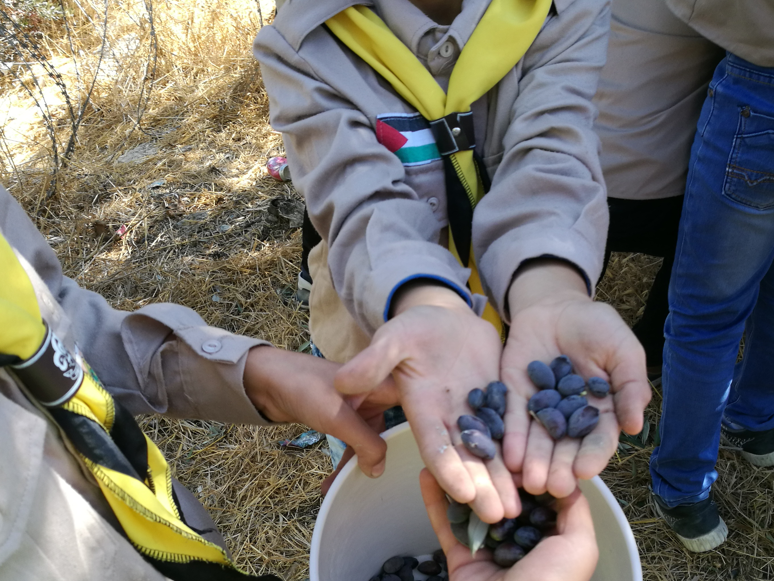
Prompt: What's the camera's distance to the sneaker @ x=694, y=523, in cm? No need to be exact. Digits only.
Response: 143

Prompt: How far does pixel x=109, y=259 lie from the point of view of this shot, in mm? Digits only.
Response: 2036

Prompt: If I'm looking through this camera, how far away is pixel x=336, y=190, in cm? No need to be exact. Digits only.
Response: 93

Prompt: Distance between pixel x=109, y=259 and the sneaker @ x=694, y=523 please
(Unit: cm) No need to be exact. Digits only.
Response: 138

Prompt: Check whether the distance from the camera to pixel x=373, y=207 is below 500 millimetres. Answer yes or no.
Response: No

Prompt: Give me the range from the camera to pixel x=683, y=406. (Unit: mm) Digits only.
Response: 1338

